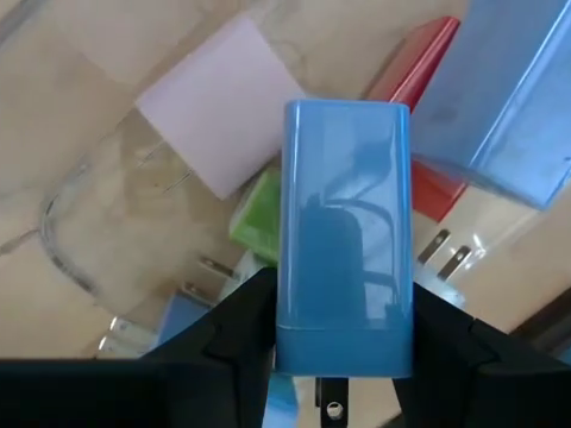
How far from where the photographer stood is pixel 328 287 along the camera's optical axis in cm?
7.9

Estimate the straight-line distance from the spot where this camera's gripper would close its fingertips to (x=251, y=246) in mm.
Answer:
38

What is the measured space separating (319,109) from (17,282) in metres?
0.148

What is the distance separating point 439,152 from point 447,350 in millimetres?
55

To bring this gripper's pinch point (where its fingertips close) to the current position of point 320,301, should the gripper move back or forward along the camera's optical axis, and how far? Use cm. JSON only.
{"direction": "back", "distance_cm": 3.0}

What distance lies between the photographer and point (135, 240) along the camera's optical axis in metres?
0.159

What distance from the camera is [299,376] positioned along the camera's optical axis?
0.079m

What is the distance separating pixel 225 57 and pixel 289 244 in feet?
0.219

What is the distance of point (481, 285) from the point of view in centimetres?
19.0

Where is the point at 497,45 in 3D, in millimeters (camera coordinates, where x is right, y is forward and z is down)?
(53, 95, -42)

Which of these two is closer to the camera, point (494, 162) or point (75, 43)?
point (494, 162)

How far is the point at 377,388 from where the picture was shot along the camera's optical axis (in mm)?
199

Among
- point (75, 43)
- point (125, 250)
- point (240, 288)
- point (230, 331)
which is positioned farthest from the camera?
point (125, 250)

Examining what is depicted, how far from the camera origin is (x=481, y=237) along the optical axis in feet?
0.595

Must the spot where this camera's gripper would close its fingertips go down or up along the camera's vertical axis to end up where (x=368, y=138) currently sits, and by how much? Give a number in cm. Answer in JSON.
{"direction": "up", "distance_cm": 3.6}

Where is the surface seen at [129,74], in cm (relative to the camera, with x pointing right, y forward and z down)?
(-5.7, 14.1, -5.1)

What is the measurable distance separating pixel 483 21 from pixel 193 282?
0.460 feet

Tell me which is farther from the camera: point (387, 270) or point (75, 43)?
point (75, 43)

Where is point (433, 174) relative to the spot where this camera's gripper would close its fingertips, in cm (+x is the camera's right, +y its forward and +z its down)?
(3.9, 2.2, -3.4)

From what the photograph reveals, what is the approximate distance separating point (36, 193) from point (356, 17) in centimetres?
14.0

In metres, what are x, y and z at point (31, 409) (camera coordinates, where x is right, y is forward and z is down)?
(-0.025, 0.037, 0.019)

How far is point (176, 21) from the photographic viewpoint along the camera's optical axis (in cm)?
13.9

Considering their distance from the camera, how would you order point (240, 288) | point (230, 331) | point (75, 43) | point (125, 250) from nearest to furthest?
point (230, 331), point (240, 288), point (75, 43), point (125, 250)

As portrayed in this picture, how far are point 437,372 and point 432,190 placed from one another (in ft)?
0.257

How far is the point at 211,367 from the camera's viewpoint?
5.1 cm

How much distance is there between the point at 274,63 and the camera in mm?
118
